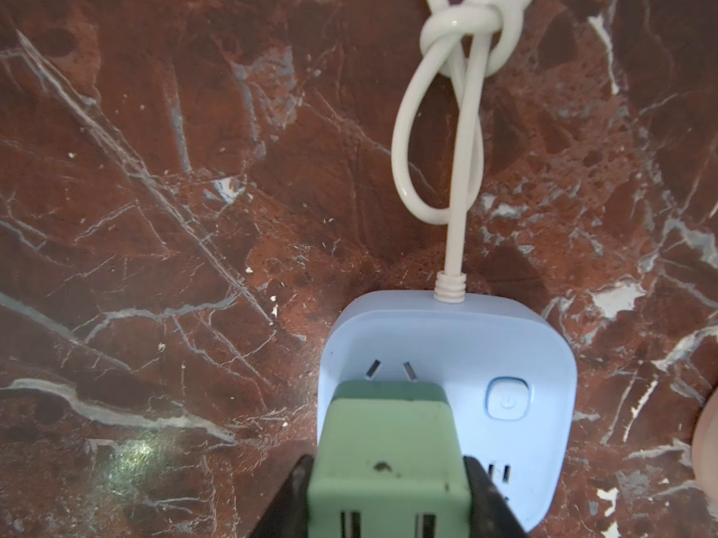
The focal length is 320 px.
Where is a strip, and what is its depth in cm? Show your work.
Position in the image: (508, 335)
Edge pixels: (329, 334), (568, 435)
Size in pixels = √((568 - 329)² + (435 - 334)²) = 259 px
Real size ≈ 9.9 cm
Distance from the camera = focal length × real size / size in pixels = 320 × 9.9 / 259 = 12.2 cm
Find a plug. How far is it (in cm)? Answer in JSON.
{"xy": [384, 429], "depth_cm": 9.3}
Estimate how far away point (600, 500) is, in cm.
16.8
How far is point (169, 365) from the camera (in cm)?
15.7
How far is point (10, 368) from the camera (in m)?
0.16
